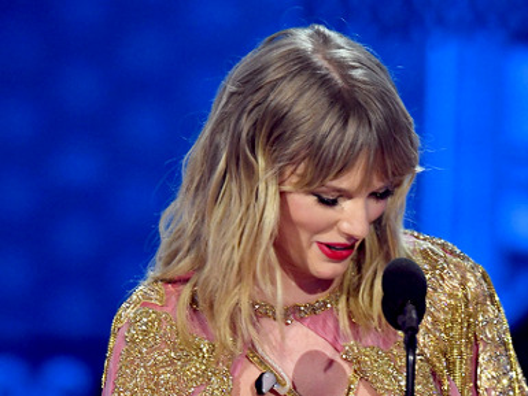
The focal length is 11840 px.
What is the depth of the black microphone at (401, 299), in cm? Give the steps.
Edge pixels: (404, 258), (404, 332)
True span across the line of sight ≈ 6.9 cm
Span in pixels = 332 − 258 = 74 px
Depth = focal length × true span / span in pixels = 11840 × 6.9 / 74 = 1104.0 cm
